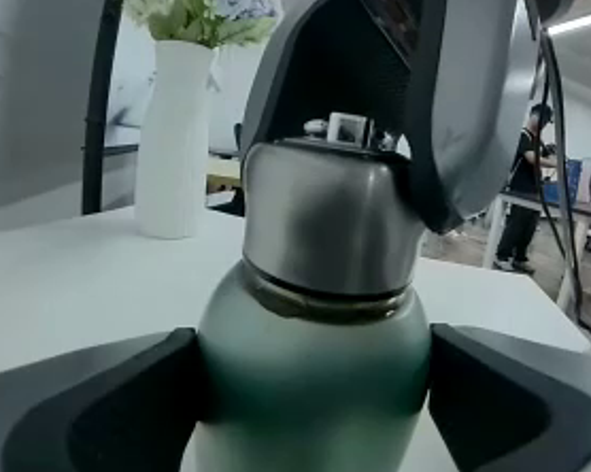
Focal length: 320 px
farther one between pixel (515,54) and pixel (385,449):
Pixel (385,449)
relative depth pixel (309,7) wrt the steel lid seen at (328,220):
1.2 in
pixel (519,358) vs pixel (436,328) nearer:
Pixel (519,358)
